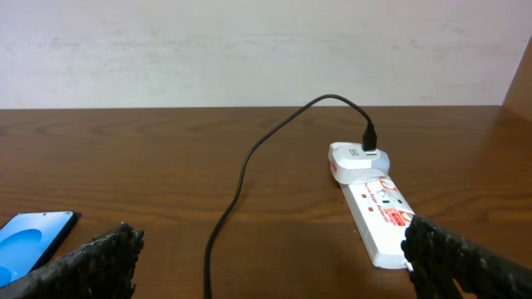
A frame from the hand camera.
Would moving the gripper 300 mm in its pointing direction leave it still before the phone at (34, 232)?
a) No
b) Yes
=> a
How far across, left or right, is the phone at (34, 232) from the jaws?
a) 257 mm right
b) 257 mm left
=> b
